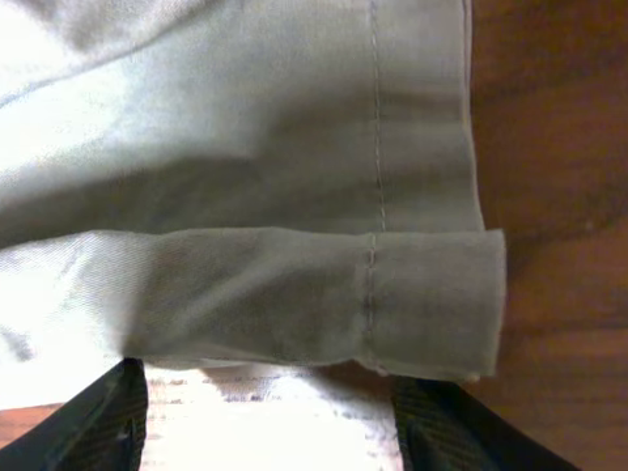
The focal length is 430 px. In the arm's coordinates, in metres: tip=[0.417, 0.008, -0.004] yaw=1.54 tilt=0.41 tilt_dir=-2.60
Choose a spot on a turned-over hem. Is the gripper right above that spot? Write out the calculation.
Turned-over hem: pixel (244, 308)
Going straight down, the gripper lands at: (273, 375)
Offset right in the image ≈ -0.006 m
Offset up in the image ≈ 0.018 m
Image right, in the arm's axes = (cos(yaw), sin(yaw)) = (cos(1.54), sin(1.54)) = (0.031, 1.000)
Image up, in the arm's axes = (-sin(yaw), cos(yaw)) = (-1.000, 0.031)
Move = offset right × image right + offset up × image up = -0.006 × (0.031, 1.000) + 0.018 × (-1.000, 0.031) = (-0.018, -0.005) m
New position = tip + move = (0.417, 0.008) + (-0.018, -0.005) = (0.399, 0.003) m
Distance to move = √((-0.018)² + (-0.005)²) = 0.019 m
Lined up (within 0.02 m)? 0.019 < 0.02, so yes
